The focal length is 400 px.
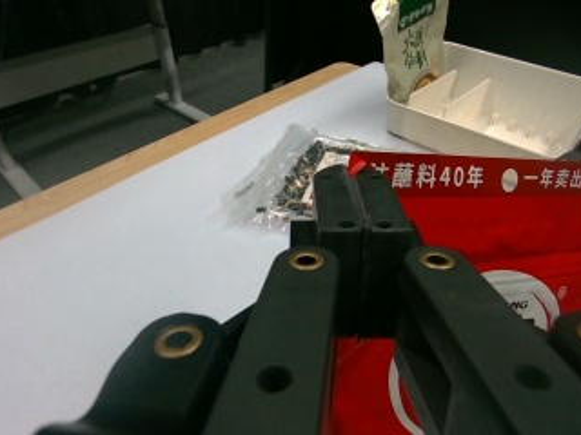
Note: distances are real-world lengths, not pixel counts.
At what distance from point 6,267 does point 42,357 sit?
111 mm

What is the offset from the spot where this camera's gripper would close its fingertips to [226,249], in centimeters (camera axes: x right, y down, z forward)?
(-7.2, 3.4, 26.6)

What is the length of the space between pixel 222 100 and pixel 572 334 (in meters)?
2.16

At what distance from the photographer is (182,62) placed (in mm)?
2479

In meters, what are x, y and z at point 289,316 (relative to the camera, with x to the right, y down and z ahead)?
(0.000, 0.016, 0.063)

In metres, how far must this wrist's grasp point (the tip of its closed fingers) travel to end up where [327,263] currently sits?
0.03

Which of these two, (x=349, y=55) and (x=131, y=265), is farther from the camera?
(x=349, y=55)

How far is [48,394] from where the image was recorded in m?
0.27

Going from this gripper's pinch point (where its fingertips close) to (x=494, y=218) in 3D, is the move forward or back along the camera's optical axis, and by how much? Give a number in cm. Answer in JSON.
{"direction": "forward", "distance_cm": 4.3}

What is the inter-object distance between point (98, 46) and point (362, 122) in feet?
5.01

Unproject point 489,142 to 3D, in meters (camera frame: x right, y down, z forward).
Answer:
(0.224, -0.085, 0.426)

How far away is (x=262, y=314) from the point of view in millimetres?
64

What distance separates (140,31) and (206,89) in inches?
18.49

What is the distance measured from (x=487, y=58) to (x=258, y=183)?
13.91 inches

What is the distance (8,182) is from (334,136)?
1.53m

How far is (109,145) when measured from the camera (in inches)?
69.81

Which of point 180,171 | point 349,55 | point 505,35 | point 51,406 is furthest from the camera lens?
point 349,55

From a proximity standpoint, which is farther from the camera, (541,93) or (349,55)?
(349,55)

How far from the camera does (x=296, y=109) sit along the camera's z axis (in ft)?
1.91

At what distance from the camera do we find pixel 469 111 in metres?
0.51

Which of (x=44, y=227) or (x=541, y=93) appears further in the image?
(x=541, y=93)

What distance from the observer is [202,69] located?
2.38m

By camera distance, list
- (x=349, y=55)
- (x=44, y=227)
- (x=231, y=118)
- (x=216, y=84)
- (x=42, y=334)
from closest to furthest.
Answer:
(x=42, y=334), (x=44, y=227), (x=231, y=118), (x=349, y=55), (x=216, y=84)

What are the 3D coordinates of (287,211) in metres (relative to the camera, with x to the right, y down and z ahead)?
(-0.002, -0.006, 0.390)

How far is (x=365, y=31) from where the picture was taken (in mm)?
1253

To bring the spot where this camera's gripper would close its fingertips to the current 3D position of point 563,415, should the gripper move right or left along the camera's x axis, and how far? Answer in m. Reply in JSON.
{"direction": "right", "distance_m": 0.018}

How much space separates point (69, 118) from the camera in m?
1.95
